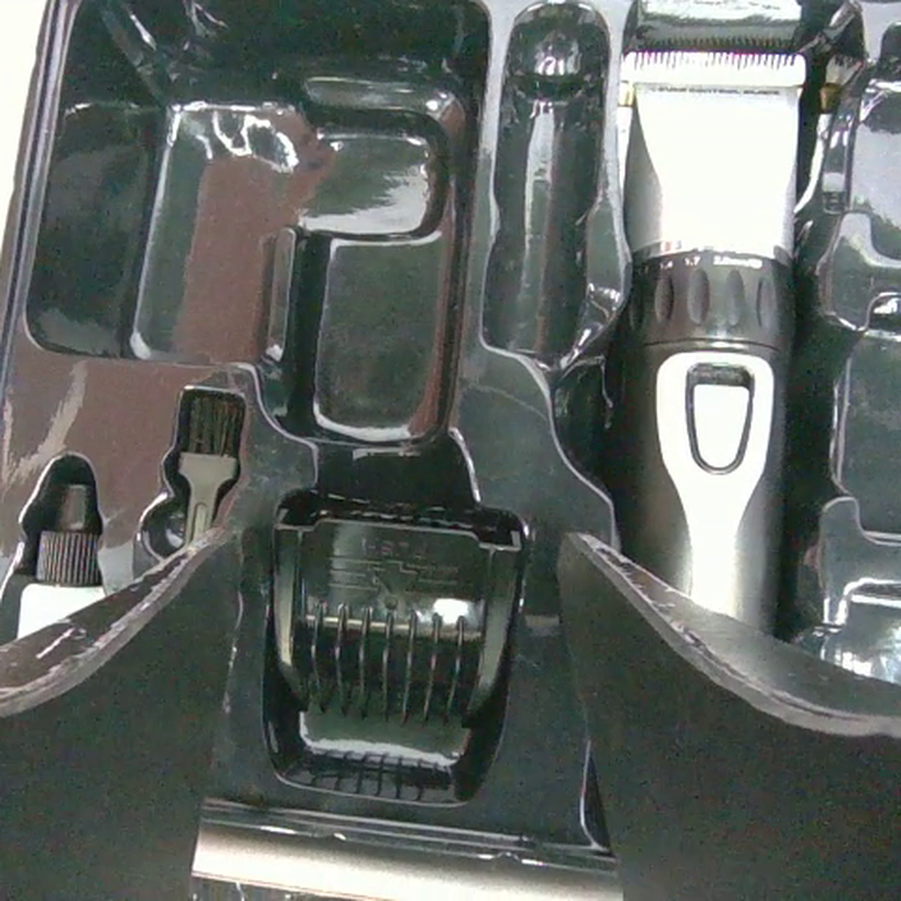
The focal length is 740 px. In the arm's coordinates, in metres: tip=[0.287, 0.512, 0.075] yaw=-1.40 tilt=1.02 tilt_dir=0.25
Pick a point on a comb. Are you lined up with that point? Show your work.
Comb: pixel (395, 648)
Where the gripper would land if lowered straight down: (403, 555)
Gap right in the image ≈ -0.001 m
Gap up in the image ≈ -0.020 m
Image right, in the arm's axes = (cos(yaw), sin(yaw)) = (cos(-1.40), sin(-1.40)) = (0.170, -0.985)
Image up, in the arm's axes = (-sin(yaw), cos(yaw)) = (0.985, 0.170)
Move = gap right · image right + gap up · image up = -0.001 · (0.170, -0.985) + (-0.020) · (0.985, 0.170) = (-0.020, -0.002) m
New position = tip + move = (0.287, 0.512) + (-0.020, -0.002) = (0.267, 0.510) m
Distance to move = √((-0.020)² + (-0.002)²) = 0.02010 m
Lined up (within 0.02 m)? 0.02010 ≥ 0.02, so no
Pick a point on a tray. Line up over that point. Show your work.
Tray: pixel (173, 207)
Where the gripper would land if lowered straight down: (403, 555)
Gap right in the image ≈ -0.070 m
Gap up in the image ≈ 0.100 m
Image right, in the arm's axes = (cos(yaw), sin(yaw)) = (cos(-1.40), sin(-1.40)) = (0.170, -0.985)
Image up, in the arm's axes = (-sin(yaw), cos(yaw)) = (0.985, 0.170)
Move = gap right · image right + gap up · image up = -0.070 · (0.170, -0.985) + 0.100 · (0.985, 0.170) = (0.087, 0.086) m
New position = tip + move = (0.287, 0.512) + (0.087, 0.086) = (0.374, 0.598) m
Distance to move = √(0.087² + 0.086²) = 0.122 m
Lined up before the move (within 0.02 m)? 0.122 ≥ 0.02, so no
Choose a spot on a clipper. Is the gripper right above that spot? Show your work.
Clipper: pixel (704, 359)
Where the gripper would land if lowered straight down: (403, 555)
Gap right in the image ≈ 0.066 m
Gap up in the image ≈ 0.039 m
Image right, in the arm's axes = (cos(yaw), sin(yaw)) = (cos(-1.40), sin(-1.40)) = (0.170, -0.985)
Image up, in the arm's axes = (-sin(yaw), cos(yaw)) = (0.985, 0.170)
Move = gap right · image right + gap up · image up = 0.066 · (0.170, -0.985) + 0.039 · (0.985, 0.170) = (0.050, -0.058) m
New position = tip + move = (0.287, 0.512) + (0.050, -0.058) = (0.337, 0.454) m
Distance to move = √(0.050² + (-0.058)²) = 0.077 m
Lined up (within 0.02 m)? 0.077 ≥ 0.02, so no
